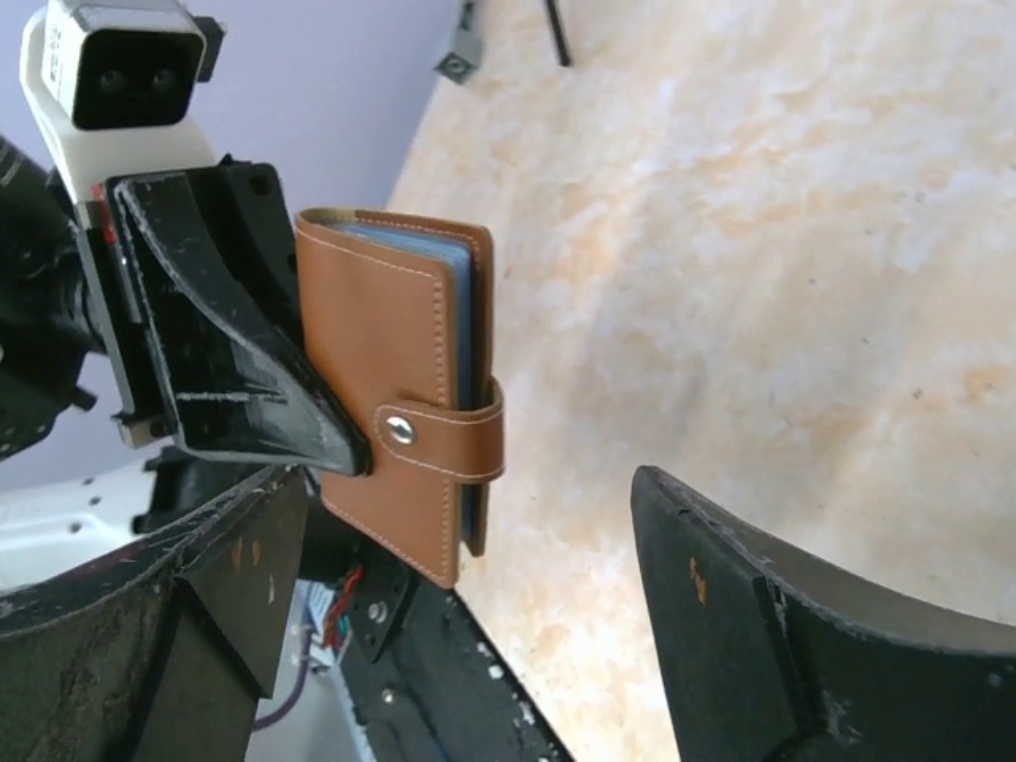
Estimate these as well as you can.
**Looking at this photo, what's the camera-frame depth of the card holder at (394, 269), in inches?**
Roughly 7.2 inches.

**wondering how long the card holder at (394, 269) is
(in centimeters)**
I'd guess 11.1 centimeters.

